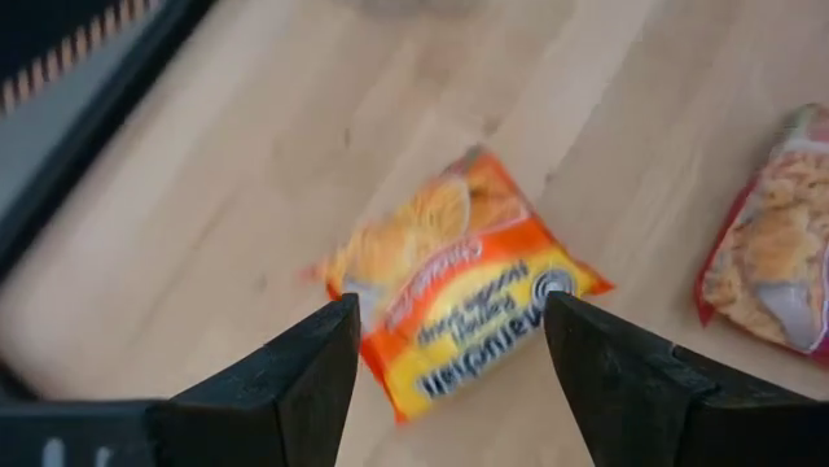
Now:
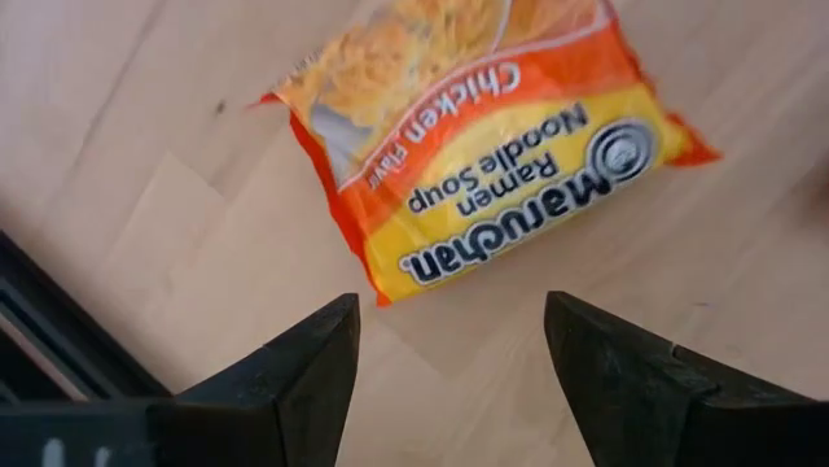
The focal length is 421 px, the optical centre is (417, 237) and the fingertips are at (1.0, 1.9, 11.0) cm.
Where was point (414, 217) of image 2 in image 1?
[422, 349]
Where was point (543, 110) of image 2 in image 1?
[500, 268]
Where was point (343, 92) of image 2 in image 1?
[365, 266]
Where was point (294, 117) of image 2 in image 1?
[329, 285]
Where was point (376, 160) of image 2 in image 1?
[392, 310]
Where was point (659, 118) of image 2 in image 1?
[572, 266]
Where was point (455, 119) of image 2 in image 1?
[443, 278]
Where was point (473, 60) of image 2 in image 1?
[450, 240]
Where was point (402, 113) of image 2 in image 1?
[406, 277]
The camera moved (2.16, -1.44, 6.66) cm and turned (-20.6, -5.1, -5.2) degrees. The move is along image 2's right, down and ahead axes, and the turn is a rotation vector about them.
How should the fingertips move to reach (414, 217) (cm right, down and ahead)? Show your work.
In image 1: (422, 349)
Lens distortion: small
With the camera's turn undone = (422, 349) rotated by (20.6, 5.1, 5.2) degrees = (456, 197)
Parallax in x = 456 - 414 = 42 px
Pixels from centre = 456 - 417 = 39 px
Depth = (focal length * move right - pixels from centre * move ahead) / parallax = (421 * 2.16 - 39 * 6.66) / 42 = (909.36 - 259.74) / 42 = 649.62 / 42 = 15.5 cm
Right of the camera = (x - centre x) * depth / focal length = (414 - 417) * 15.5 / 421 = -0.1 cm
Down from the camera = (y - centre y) * depth / focal length = (217 - 237) * 15.5 / 421 = -0.7 cm
From the fingertips = (right, down, depth) - fingertips = (-0.1, -0.7, 15.5) - (1.0, 1.9, 11.0) = (-1.1, -2.6, 4.5) cm
Between the fingers? no
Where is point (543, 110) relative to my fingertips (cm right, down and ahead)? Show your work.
In image 1: (500, 268)
Lens distortion: small
With the camera's turn undone = (500, 268) rotated by (20.6, 5.1, 5.2) degrees = (548, 122)
Parallax in y = 122 - 110 = 12 px
Pixels from centre = 122 - 237 = -115 px
Depth = (focal length * move down - pixels from centre * move ahead) / parallax = (421 * (-1.44) - (-115) * 6.66) / 12 = (-606.24 - (-765.9)) / 12 = 159.66 / 12 = 13.3 cm
Right of the camera = (x - centre x) * depth / focal length = (543 - 417) * 13.3 / 421 = 4.0 cm
Down from the camera = (y - centre y) * depth / focal length = (110 - 237) * 13.3 / 421 = -4.0 cm
From the fingertips = (right, down, depth) - fingertips = (4.0, -4.0, 13.3) - (1.0, 1.9, 11.0) = (3.0, -5.9, 2.3) cm
Between the fingers? no
